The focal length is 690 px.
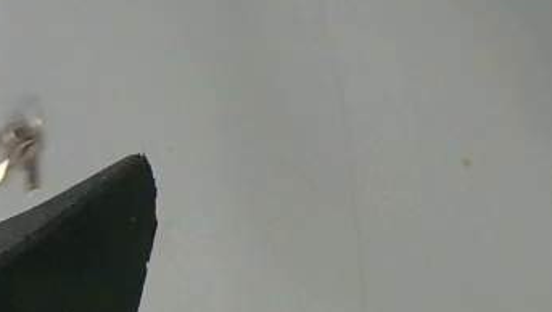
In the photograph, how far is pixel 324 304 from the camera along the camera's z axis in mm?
389

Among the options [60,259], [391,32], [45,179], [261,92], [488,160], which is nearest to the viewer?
[60,259]

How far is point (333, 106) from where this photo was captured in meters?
0.395

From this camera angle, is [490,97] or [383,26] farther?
[383,26]

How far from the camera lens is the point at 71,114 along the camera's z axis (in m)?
0.486

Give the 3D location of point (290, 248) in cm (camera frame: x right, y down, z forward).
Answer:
(0.9, 5.2, 40.2)

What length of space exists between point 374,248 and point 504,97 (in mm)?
107

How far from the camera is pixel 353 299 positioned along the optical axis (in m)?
0.381

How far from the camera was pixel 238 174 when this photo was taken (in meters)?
0.421

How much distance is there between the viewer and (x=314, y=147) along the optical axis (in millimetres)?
399

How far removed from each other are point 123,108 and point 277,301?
0.164m

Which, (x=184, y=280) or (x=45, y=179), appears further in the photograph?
(x=45, y=179)

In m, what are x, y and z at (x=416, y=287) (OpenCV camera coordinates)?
(0.074, 0.069, 0.365)

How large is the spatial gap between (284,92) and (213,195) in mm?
76

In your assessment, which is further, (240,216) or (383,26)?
(240,216)

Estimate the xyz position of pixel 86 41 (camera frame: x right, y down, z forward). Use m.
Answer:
(-0.128, -0.079, 0.486)

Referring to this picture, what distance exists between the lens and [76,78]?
487 mm

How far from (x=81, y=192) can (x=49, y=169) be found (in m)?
0.384

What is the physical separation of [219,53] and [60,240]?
1.100 feet

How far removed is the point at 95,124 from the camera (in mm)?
476

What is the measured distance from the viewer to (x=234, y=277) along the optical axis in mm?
417

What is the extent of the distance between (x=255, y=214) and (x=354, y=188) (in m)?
0.064

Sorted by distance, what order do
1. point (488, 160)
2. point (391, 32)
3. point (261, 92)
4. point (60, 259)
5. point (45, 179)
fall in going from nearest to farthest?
point (60, 259) < point (488, 160) < point (391, 32) < point (261, 92) < point (45, 179)
